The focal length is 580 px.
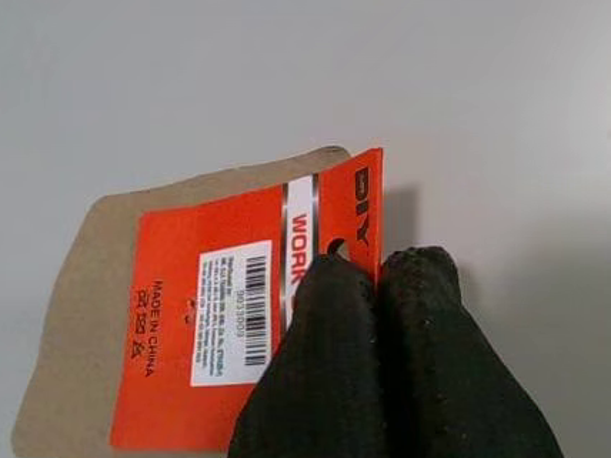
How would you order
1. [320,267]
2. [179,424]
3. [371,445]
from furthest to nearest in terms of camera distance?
[179,424]
[320,267]
[371,445]

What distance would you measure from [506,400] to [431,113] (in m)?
0.087

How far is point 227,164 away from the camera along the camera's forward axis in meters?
0.151

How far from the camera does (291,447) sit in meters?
0.060

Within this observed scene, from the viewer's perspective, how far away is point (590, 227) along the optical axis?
110mm

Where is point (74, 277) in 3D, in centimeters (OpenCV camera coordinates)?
(-5.9, 1.3, 15.2)

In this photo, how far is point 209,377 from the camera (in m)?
0.121

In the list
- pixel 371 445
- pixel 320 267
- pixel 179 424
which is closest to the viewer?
pixel 371 445

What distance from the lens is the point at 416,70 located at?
5.66 inches

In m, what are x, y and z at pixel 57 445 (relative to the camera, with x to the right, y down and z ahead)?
(-0.056, 0.049, 0.134)

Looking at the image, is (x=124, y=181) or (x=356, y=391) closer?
(x=356, y=391)

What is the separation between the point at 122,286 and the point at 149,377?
26 mm

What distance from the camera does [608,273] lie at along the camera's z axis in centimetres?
10.5

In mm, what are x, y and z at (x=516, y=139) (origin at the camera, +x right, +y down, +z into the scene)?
(47, -20, 126)

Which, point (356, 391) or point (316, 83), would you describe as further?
point (316, 83)

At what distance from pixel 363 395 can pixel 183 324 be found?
0.074 metres

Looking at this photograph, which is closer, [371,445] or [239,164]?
[371,445]

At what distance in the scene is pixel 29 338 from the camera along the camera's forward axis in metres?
0.154

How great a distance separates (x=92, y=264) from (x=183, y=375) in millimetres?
45

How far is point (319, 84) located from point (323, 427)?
10.9 cm

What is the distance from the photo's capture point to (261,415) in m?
0.065

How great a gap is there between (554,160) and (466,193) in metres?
0.019

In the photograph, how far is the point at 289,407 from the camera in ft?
0.208
